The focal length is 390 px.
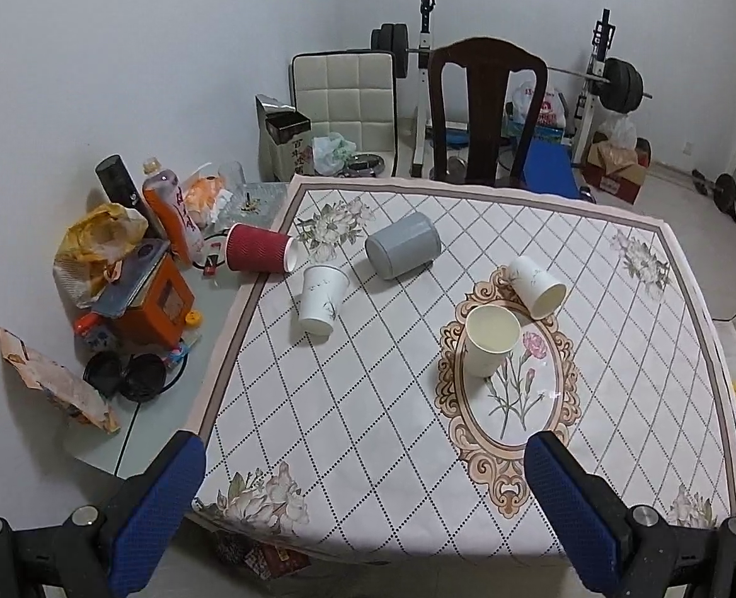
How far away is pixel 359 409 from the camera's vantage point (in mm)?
507

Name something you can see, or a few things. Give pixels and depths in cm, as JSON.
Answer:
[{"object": "grey cup", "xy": [402, 253], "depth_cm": 60.2}, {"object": "dark wooden chair", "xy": [485, 110], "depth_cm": 121.0}, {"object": "red ribbed cup", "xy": [259, 256], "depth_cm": 62.8}, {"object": "patterned cloth", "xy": [360, 428], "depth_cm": 49.0}, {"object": "orange box", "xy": [152, 307], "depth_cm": 51.8}]

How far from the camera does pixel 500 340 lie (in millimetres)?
469

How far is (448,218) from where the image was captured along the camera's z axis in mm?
742

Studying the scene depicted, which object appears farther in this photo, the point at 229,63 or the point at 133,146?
the point at 229,63

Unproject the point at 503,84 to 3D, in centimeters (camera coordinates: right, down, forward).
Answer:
(47.3, -75.3, 114.6)

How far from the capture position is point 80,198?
0.522 meters

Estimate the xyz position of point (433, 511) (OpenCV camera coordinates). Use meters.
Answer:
(0.081, 0.256, 0.412)

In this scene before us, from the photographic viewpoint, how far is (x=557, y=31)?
168.4 cm

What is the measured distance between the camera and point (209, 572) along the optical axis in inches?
20.75

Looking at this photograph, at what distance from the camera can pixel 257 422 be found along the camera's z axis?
1.640ft

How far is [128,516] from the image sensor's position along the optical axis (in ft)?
0.210

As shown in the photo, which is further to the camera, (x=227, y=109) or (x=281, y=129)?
(x=281, y=129)

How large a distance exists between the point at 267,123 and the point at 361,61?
0.456m

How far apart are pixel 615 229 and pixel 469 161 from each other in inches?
29.13

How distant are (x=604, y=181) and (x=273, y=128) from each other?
6.276 ft

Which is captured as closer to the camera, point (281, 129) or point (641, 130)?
point (281, 129)

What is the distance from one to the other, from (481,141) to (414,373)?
3.507 ft
